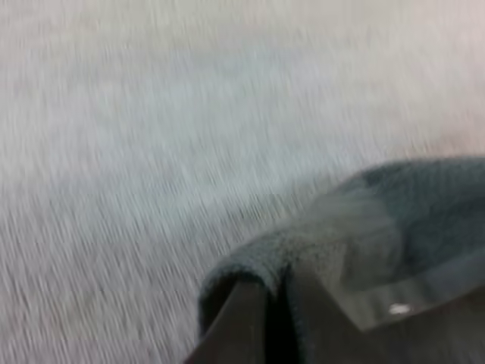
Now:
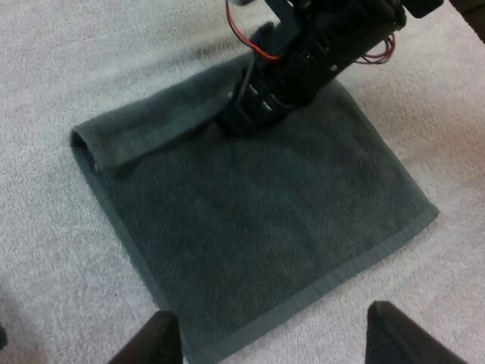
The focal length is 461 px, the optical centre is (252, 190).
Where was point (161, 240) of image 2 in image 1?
out of view
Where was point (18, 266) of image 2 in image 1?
out of view
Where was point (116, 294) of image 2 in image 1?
out of view
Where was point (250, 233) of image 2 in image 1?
out of view
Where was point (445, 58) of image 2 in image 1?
out of view
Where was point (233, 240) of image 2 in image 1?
out of view
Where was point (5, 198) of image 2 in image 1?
out of view
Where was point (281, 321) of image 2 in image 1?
out of view
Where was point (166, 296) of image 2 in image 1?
out of view
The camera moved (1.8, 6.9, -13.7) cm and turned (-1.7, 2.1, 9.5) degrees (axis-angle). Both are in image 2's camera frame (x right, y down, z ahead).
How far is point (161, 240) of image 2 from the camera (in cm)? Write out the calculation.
Match in image 1: out of view, so can't triangulate
Depth by eye ~ 37.4 cm
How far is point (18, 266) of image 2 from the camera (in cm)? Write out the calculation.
Match in image 1: out of view, so can't triangulate
Depth by eye ~ 33.8 cm
